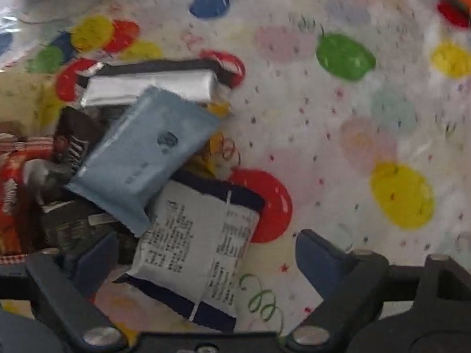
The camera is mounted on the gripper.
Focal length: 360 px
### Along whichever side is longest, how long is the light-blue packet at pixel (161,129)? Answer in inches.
3.1 in

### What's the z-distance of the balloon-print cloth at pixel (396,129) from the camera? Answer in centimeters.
21.7 cm

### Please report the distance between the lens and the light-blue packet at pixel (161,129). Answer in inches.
8.0 in

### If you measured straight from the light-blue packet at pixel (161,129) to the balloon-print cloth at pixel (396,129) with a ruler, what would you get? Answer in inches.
6.1 in

